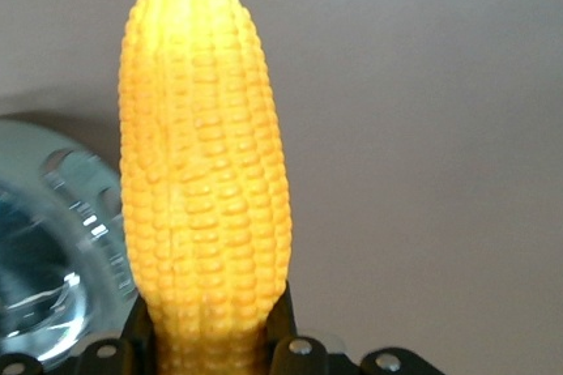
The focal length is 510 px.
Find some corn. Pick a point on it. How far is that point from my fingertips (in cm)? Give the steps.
Where the fingertips would meet: pixel (216, 303), depth ≈ 16.4 cm
Corn: pixel (204, 182), depth ≈ 12.0 cm
Forward = object depth - fingertip depth = 12.0 - 16.4 = -4.4 cm
Right of the fingertips ≈ 0.0 cm
Down from the fingertips ≈ -4.5 cm
Distance = √(forward² + right² + down²) = √((-4.4)² + 0.0² + (-4.5)²) = 6.3 cm
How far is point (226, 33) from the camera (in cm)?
12.6
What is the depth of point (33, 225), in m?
0.391
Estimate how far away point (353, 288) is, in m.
0.480
